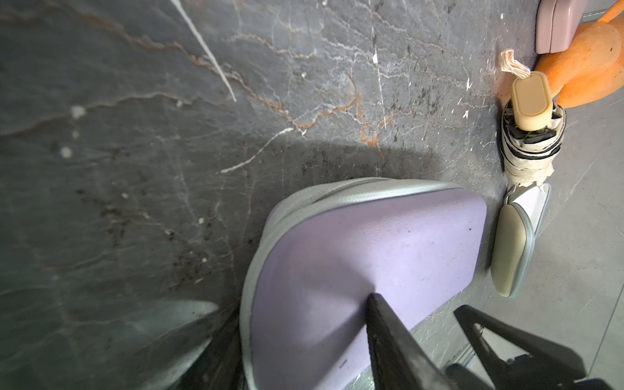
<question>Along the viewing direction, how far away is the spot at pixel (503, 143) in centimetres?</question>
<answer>27 cm.</answer>
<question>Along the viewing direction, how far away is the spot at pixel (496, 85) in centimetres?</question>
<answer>23 cm.</answer>
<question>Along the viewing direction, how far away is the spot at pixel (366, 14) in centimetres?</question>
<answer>10 cm.</answer>
